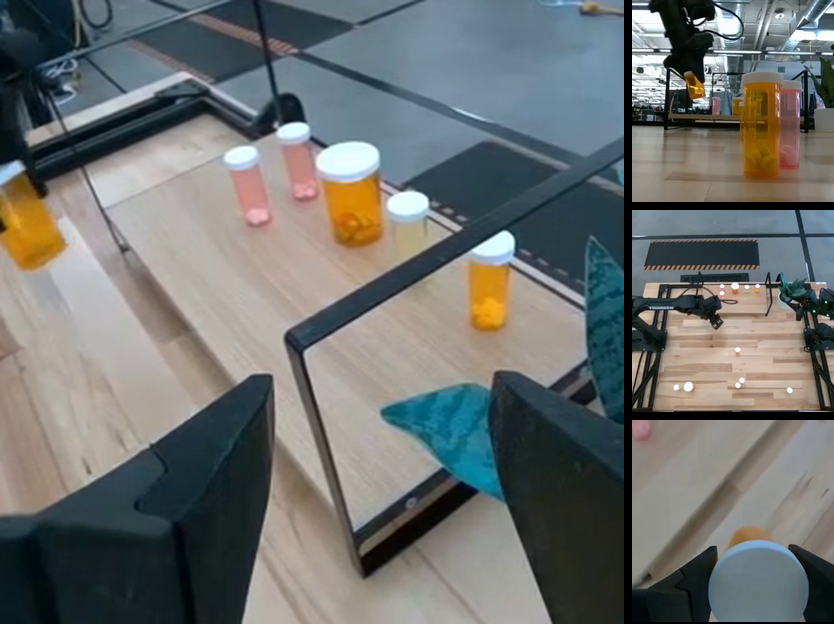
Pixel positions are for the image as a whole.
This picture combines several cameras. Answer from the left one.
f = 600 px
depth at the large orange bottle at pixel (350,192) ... 0.416m.
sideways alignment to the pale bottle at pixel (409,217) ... Right by 0.039m.
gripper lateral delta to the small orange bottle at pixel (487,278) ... Right by 0.081m.
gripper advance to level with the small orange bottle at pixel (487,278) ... 0.235m.
